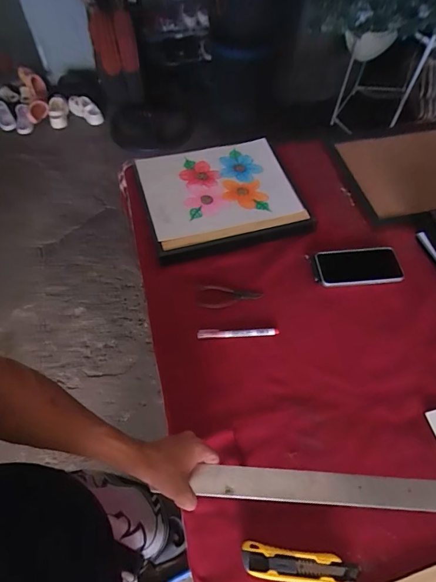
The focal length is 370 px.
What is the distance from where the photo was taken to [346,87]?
2111 millimetres

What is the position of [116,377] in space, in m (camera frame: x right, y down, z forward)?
(-0.396, 0.334, 1.421)

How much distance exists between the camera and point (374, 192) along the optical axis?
0.848 m

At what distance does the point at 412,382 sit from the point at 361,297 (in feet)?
0.553

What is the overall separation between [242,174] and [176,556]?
3.655 feet

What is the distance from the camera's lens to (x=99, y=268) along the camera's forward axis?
1.676 meters

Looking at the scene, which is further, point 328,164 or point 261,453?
point 328,164

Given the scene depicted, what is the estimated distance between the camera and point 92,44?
218.5 centimetres

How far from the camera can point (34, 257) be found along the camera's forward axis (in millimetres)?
1751

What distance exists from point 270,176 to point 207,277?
0.297 metres

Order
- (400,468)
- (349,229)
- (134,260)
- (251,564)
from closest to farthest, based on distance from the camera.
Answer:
(251,564) → (400,468) → (349,229) → (134,260)

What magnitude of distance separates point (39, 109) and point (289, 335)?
7.643 feet

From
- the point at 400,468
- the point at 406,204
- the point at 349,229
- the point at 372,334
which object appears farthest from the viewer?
the point at 406,204

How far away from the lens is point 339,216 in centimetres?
76.9

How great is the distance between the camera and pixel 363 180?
864 millimetres

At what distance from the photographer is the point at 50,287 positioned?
162.9 cm

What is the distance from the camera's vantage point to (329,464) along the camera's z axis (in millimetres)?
543

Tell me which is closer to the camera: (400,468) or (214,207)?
(400,468)

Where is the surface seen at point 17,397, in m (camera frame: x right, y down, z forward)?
(-0.204, 0.109, 0.374)

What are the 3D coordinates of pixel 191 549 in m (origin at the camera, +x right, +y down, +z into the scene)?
(-0.035, 0.334, 0.472)

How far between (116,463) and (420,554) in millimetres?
410

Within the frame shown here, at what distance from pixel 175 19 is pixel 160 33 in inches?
4.15

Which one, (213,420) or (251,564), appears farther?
(213,420)
